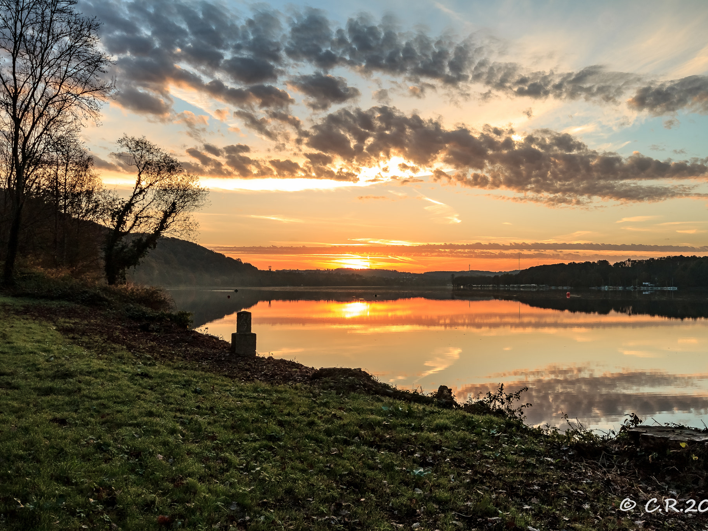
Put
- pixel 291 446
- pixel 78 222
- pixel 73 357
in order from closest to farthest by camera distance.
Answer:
1. pixel 291 446
2. pixel 73 357
3. pixel 78 222

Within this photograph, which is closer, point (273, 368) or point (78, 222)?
point (273, 368)

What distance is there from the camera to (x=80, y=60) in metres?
26.3

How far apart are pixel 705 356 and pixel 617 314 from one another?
33.7 m

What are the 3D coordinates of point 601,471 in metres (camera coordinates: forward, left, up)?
(8.94, -5.05, -4.21)

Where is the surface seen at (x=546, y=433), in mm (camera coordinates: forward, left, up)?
(12003, -5266, -4616)

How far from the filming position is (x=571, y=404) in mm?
16819

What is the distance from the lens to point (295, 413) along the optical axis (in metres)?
10.8

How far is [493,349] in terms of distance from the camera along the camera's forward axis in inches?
1146

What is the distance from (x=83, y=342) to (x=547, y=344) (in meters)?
28.6

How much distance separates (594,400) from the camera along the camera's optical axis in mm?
17390

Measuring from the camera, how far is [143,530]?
17.9 ft

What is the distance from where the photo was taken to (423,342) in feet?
104

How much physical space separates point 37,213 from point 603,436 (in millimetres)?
42573

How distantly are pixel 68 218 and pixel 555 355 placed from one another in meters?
42.7

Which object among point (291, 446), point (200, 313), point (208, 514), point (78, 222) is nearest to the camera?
point (208, 514)

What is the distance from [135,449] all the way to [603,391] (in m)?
18.4

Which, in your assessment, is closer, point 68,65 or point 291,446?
point 291,446

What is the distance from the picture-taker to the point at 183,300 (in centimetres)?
7951

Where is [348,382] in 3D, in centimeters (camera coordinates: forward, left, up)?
(1473, 17, -394)

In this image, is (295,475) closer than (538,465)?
Yes

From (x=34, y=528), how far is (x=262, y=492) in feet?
9.46

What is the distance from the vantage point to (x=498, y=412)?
13930 mm
